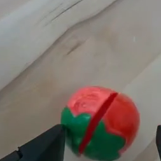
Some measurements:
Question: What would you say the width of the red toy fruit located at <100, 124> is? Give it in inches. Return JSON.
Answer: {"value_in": 1.7}

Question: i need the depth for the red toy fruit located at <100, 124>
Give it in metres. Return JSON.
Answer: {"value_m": 0.105}

